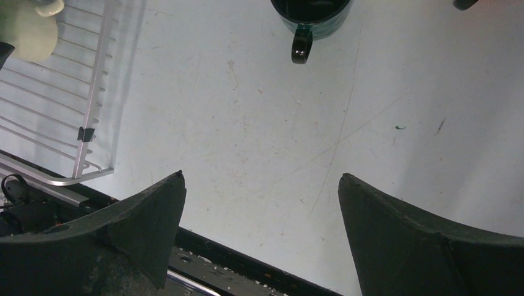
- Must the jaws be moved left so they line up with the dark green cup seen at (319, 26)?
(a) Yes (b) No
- (b)
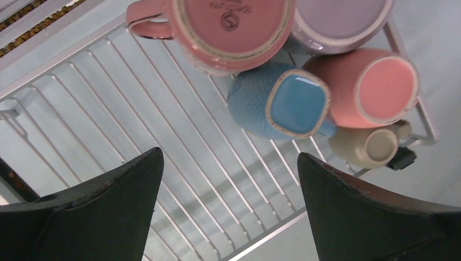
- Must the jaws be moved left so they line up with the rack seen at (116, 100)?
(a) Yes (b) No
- (a)
